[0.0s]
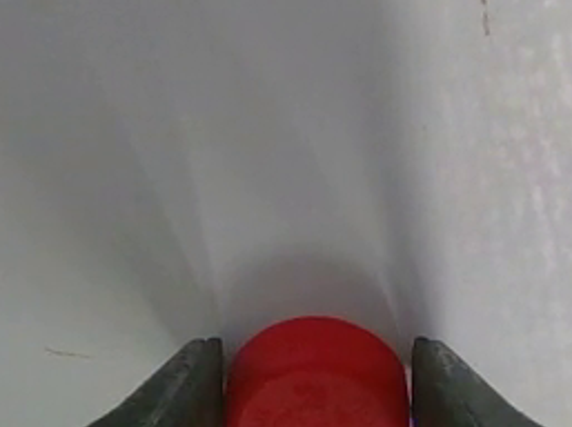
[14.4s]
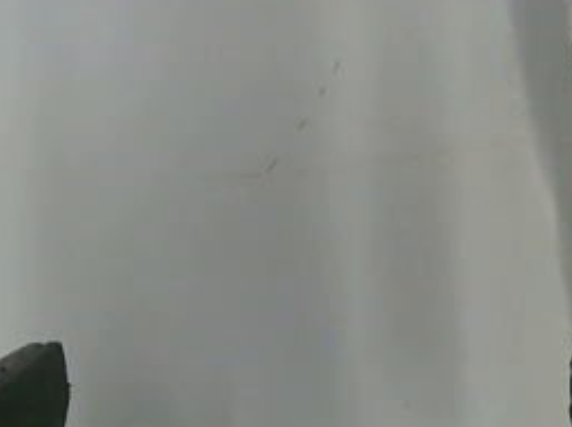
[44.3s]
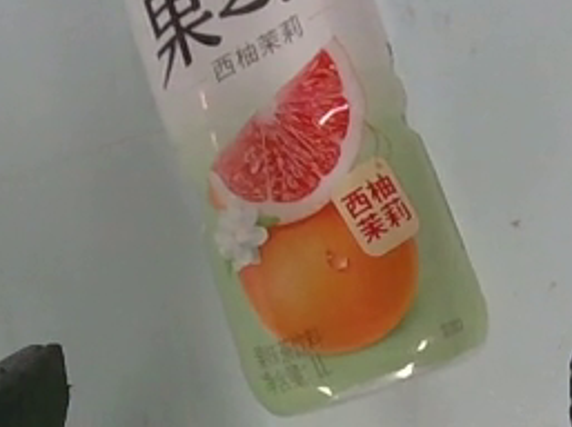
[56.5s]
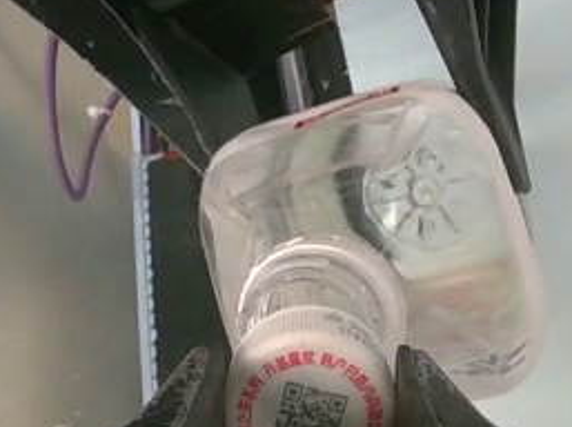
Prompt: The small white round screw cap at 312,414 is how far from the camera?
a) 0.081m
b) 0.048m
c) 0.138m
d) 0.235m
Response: c

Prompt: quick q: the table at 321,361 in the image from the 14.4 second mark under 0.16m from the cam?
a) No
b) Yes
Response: a

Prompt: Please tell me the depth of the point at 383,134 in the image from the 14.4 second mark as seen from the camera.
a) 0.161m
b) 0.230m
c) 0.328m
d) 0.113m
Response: c

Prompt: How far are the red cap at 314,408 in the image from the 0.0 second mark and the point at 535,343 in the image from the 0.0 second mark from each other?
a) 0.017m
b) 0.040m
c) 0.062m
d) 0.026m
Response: b

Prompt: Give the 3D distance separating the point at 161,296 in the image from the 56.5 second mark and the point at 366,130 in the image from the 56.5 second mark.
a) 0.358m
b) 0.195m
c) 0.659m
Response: a

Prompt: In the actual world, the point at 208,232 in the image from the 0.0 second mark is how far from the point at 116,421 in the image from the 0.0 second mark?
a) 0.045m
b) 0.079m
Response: a

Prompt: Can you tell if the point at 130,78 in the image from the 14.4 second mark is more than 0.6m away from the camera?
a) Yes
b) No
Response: b

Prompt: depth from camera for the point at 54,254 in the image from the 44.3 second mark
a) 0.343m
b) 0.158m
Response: a

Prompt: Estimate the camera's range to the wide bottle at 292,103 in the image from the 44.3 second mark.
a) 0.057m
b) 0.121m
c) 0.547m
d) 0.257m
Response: d

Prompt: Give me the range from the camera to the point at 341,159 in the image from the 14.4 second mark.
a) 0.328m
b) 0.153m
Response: a

